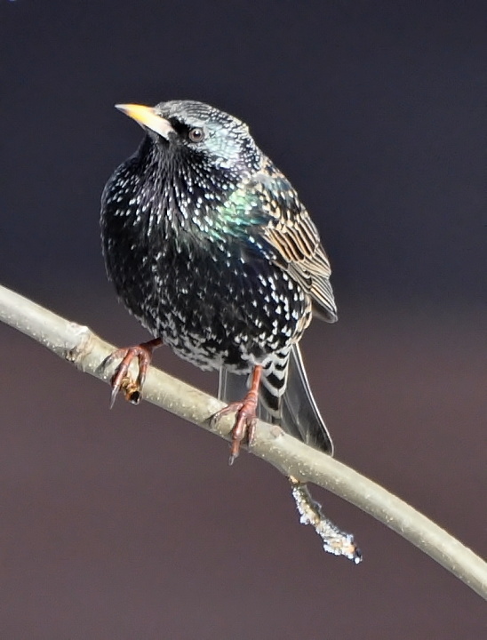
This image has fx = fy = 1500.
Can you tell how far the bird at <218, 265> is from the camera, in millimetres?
It's about 617 millimetres away.
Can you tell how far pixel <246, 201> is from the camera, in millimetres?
It's about 622 millimetres away.
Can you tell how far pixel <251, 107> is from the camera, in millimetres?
It's about 685 millimetres away.
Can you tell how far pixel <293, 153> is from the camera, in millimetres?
It's about 711 millimetres away.
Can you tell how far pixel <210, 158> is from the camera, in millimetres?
It's about 603 millimetres away.
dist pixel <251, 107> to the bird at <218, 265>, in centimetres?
About 10.2 centimetres.
